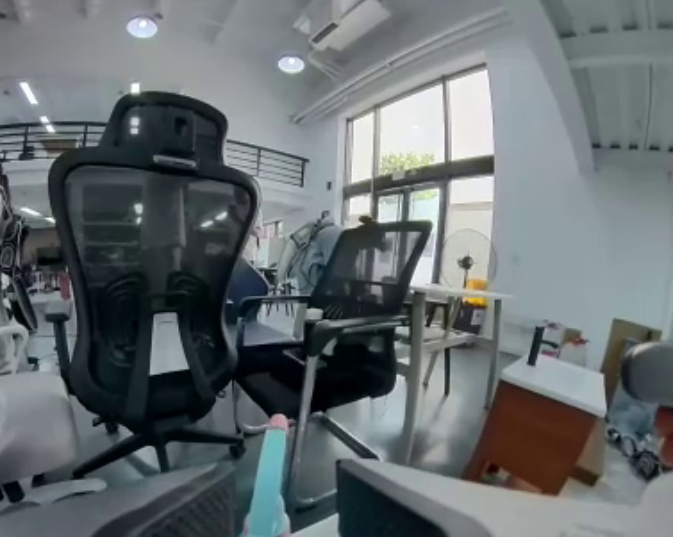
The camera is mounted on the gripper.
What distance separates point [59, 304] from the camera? Approx. 545 mm
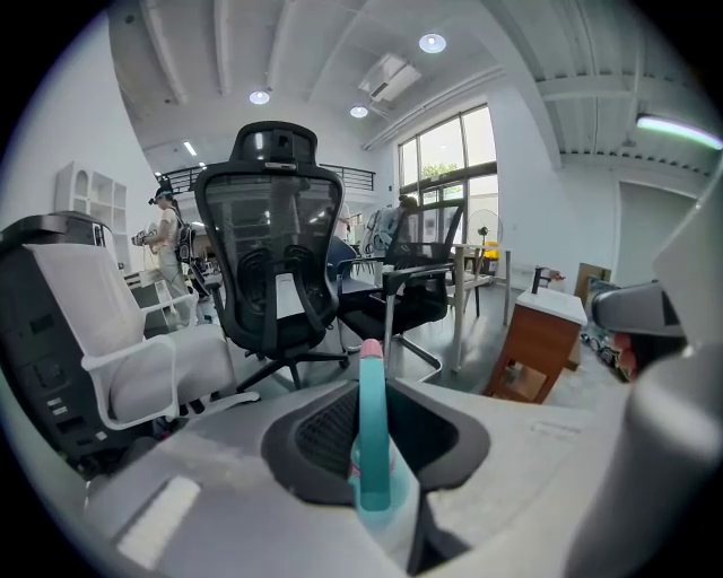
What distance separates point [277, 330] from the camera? Approx. 562 mm
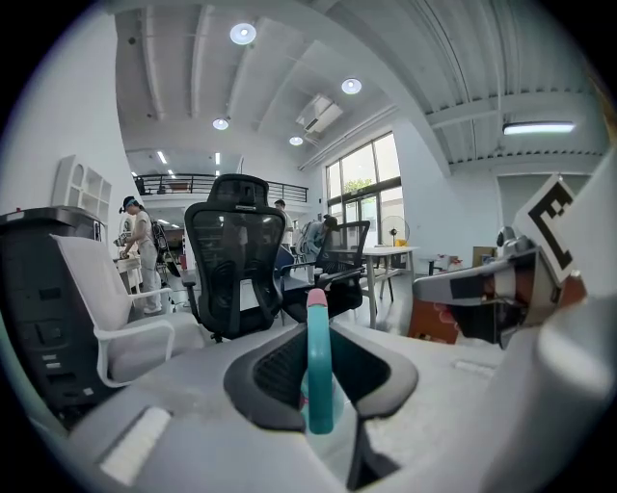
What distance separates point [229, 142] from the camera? Approx. 4374 mm
